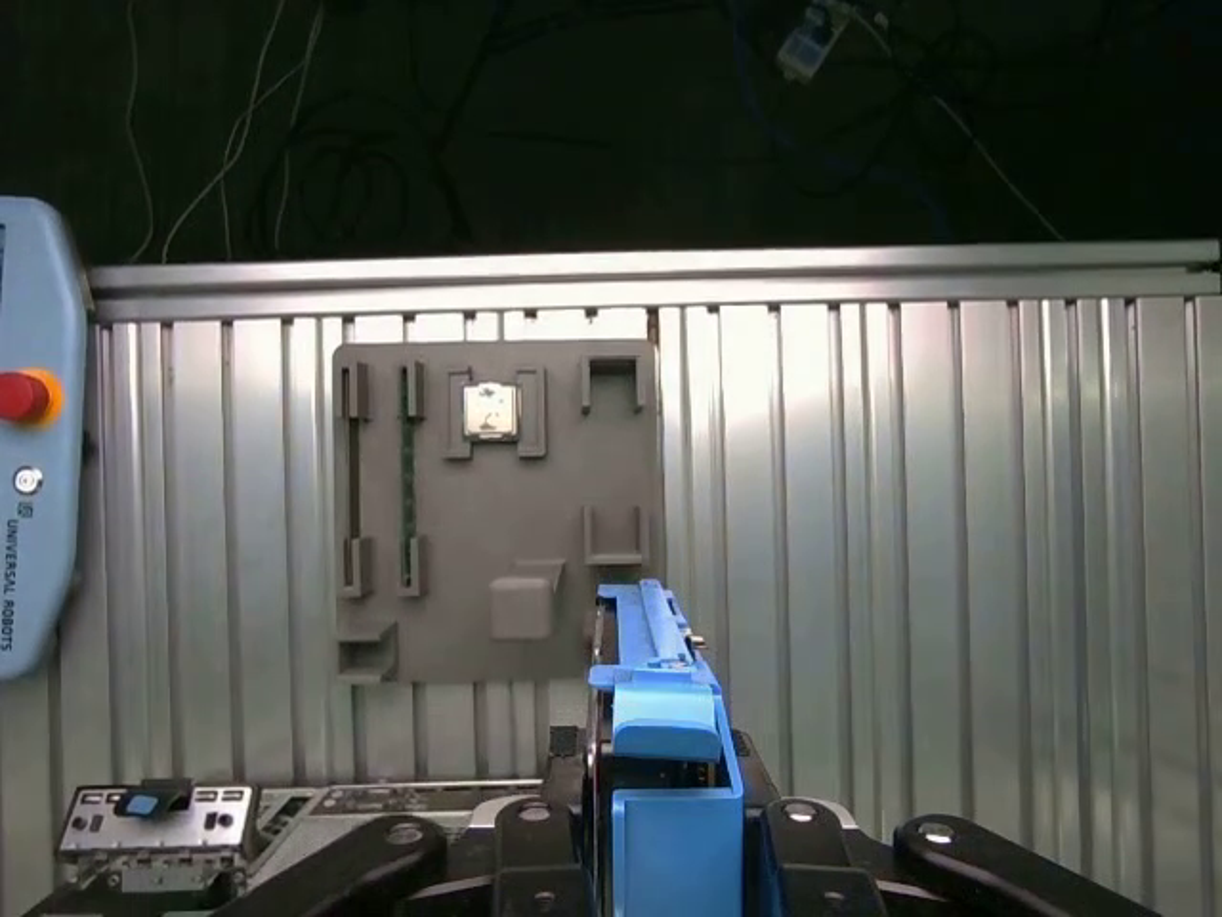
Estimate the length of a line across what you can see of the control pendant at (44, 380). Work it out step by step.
Actual size: about 27.4 cm
Opposite edges: (44, 203), (44, 652)
Apparent size = 652 - 203 = 449 px
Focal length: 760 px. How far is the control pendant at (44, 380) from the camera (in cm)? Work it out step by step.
Depth = focal length * actual size / apparent size = 760 * 27.4 / 449 = 46.4 cm
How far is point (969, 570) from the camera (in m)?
0.49
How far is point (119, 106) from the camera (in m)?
1.30
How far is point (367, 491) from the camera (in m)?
0.48
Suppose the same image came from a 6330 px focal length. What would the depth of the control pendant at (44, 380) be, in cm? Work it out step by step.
Depth = focal length * actual size / apparent size = 6330 * 27.4 / 449 = 386.3 cm
